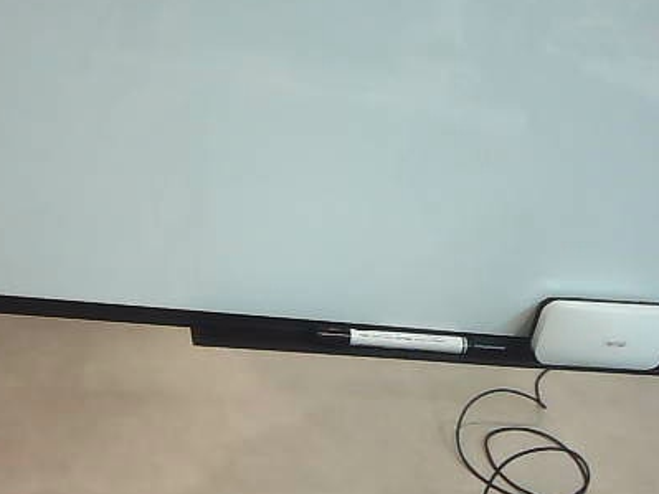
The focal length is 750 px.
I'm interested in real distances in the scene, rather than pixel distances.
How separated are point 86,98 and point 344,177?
0.201 meters

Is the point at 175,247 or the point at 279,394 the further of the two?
the point at 279,394

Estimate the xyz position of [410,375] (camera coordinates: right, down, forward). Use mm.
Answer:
(205, 326, 1891)

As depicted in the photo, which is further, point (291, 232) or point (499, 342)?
point (499, 342)

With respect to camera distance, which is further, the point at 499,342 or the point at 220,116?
the point at 499,342

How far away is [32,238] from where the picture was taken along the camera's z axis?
56.7 cm

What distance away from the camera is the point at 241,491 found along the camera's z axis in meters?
1.402

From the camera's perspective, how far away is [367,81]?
0.566 meters

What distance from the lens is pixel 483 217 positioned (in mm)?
635

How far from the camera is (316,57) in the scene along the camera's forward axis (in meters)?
0.552

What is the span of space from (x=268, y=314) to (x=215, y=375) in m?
1.146

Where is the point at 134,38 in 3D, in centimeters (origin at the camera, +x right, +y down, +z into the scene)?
(-13.5, -14.3, 52.1)

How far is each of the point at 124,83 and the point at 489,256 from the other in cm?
33.1

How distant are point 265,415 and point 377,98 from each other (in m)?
1.174

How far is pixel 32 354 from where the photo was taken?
1.670 m

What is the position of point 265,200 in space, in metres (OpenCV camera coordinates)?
(-0.051, -0.036, 0.591)

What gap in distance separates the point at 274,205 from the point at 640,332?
34.8 centimetres

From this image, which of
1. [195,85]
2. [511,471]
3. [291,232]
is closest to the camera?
[195,85]

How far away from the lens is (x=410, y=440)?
5.421 feet

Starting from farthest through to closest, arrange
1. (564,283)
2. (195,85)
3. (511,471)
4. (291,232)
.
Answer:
(511,471) > (564,283) > (291,232) > (195,85)

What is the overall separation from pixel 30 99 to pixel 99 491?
0.998 metres

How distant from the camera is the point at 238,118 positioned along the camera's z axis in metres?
0.559

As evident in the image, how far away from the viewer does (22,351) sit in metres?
1.676
